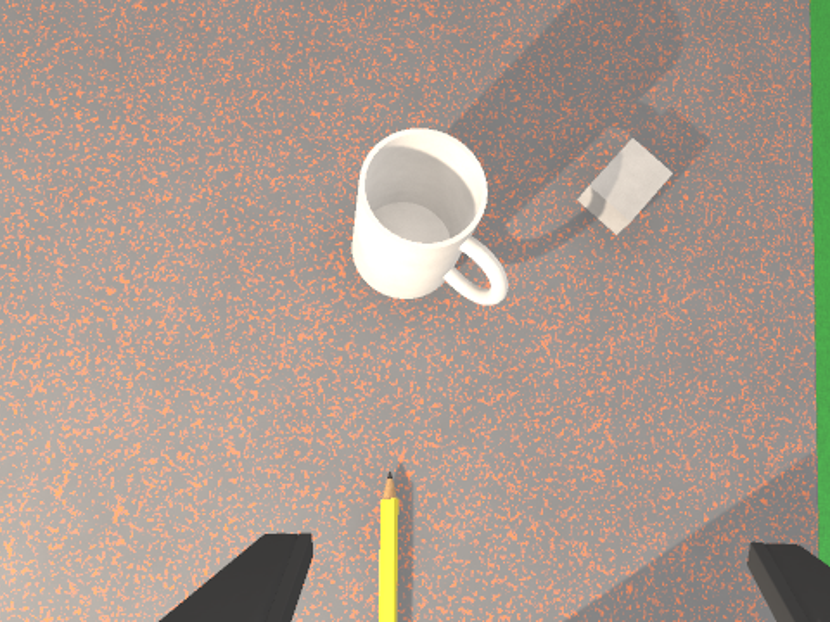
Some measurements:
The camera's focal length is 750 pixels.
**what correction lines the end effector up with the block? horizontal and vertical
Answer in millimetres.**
right: 89mm, then up: 0mm

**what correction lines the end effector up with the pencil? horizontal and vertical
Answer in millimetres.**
left: 61mm, then down: 193mm

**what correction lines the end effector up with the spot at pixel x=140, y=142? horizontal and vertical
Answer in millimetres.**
left: 229mm, then up: 32mm

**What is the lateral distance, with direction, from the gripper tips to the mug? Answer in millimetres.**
left: 48mm

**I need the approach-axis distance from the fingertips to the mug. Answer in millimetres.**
380mm

